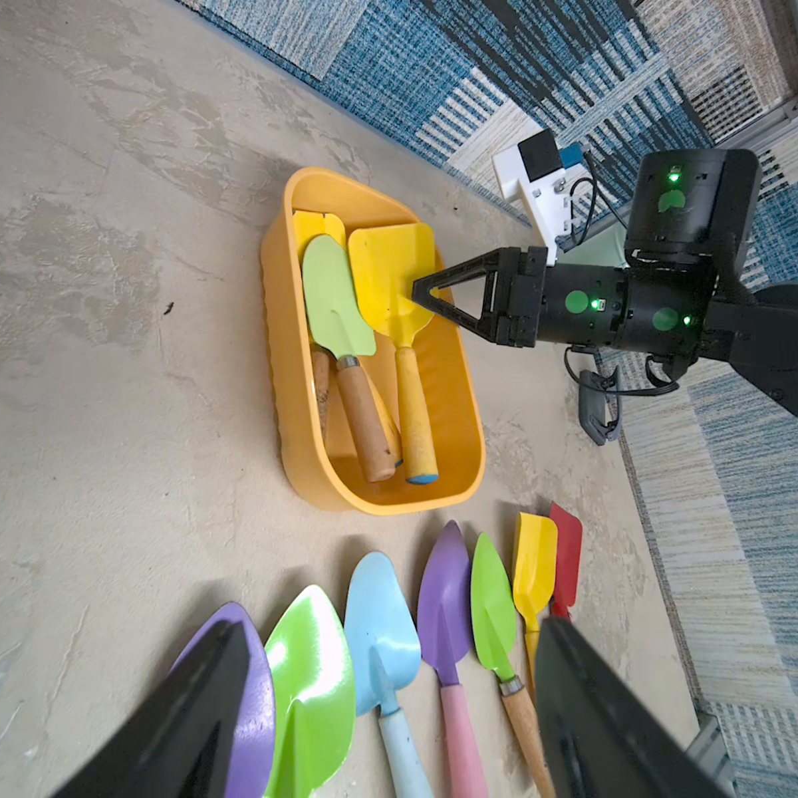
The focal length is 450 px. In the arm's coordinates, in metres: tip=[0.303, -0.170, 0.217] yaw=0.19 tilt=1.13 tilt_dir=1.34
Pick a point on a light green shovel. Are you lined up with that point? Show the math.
Light green shovel: pixel (334, 298)
Going straight down, the gripper lands at: (137, 648)
Error right in the picture ≈ 0.071 m
Error up in the picture ≈ 0.219 m
Picture right, in the arm's axes = (cos(yaw), sin(yaw)) = (cos(0.19), sin(0.19)) = (0.982, 0.189)
Picture up, in the arm's axes = (-sin(yaw), cos(yaw)) = (-0.189, 0.982)
Move = error right × picture right + error up × picture up = 0.071 × (0.982, 0.189) + 0.219 × (-0.189, 0.982) = (0.028, 0.228) m
Target = tip + move = (0.303, -0.170) + (0.028, 0.228) = (0.331, 0.058) m
Distance to move = √(0.028² + 0.228²) = 0.230 m
Lined up (within 0.02 m)? 0.230 ≥ 0.02, so no
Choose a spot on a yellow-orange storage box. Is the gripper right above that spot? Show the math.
Yellow-orange storage box: pixel (288, 427)
Going straight down, the gripper lands at: (137, 648)
Error right in the picture ≈ 0.055 m
Error up in the picture ≈ 0.120 m
Picture right, in the arm's axes = (cos(yaw), sin(yaw)) = (cos(0.19), sin(0.19)) = (0.982, 0.189)
Picture up, in the arm's axes = (-sin(yaw), cos(yaw)) = (-0.189, 0.982)
Move = error right × picture right + error up × picture up = 0.055 × (0.982, 0.189) + 0.120 × (-0.189, 0.982) = (0.031, 0.128) m
Target = tip + move = (0.303, -0.170) + (0.031, 0.128) = (0.334, -0.042) m
Distance to move = √(0.031² + 0.128²) = 0.132 m
Lined up (within 0.02 m)? 0.132 ≥ 0.02, so no
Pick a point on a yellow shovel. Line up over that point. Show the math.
Yellow shovel: pixel (391, 276)
Going straight down, the gripper lands at: (137, 648)
Error right in the picture ≈ 0.111 m
Error up in the picture ≈ 0.250 m
Picture right, in the arm's axes = (cos(yaw), sin(yaw)) = (cos(0.19), sin(0.19)) = (0.982, 0.189)
Picture up, in the arm's axes = (-sin(yaw), cos(yaw)) = (-0.189, 0.982)
Move = error right × picture right + error up × picture up = 0.111 × (0.982, 0.189) + 0.250 × (-0.189, 0.982) = (0.062, 0.266) m
Target = tip + move = (0.303, -0.170) + (0.062, 0.266) = (0.365, 0.096) m
Distance to move = √(0.062² + 0.266²) = 0.273 m
Lined up already (within 0.02 m)? 0.273 ≥ 0.02, so no
